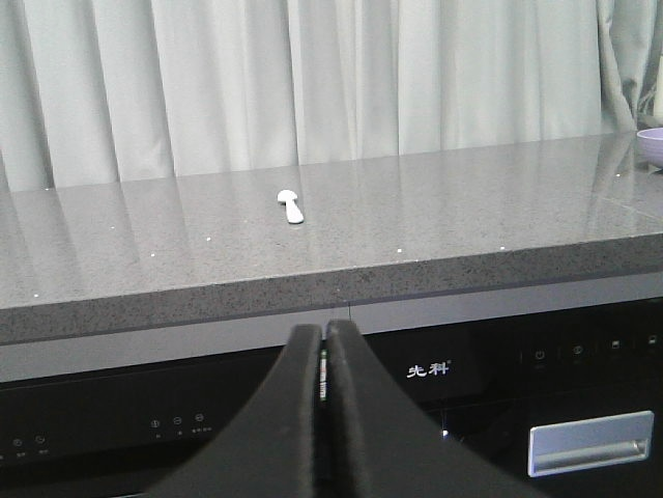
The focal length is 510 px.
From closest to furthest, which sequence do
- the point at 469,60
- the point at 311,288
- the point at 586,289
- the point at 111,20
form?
the point at 311,288 → the point at 586,289 → the point at 111,20 → the point at 469,60

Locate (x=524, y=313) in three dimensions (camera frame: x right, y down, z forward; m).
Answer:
(0.236, 0.101, 0.594)

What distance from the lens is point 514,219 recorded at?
65.1cm

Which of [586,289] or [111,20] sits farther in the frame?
[111,20]

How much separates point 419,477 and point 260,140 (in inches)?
43.31

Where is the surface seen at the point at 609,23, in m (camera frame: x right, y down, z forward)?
(0.631, -0.442, 1.125)

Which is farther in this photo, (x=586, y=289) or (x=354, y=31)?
(x=354, y=31)

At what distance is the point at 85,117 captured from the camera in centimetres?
109.0

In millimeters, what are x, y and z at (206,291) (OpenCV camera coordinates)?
(-118, 68, 537)

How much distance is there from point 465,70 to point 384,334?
0.776 meters

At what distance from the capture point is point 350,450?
0.259 feet

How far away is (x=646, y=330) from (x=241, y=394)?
48.6cm

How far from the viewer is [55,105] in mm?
1077

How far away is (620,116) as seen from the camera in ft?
3.919

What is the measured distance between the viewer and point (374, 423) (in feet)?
0.252

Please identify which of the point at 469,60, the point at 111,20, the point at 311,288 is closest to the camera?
the point at 311,288

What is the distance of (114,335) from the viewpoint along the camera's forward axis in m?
0.546

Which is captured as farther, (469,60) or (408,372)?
(469,60)

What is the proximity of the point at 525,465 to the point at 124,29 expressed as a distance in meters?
1.033

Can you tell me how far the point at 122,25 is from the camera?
1.041 meters

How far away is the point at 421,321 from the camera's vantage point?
1.908 feet

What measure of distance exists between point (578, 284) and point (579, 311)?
0.038 m

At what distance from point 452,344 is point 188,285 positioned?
0.307 metres
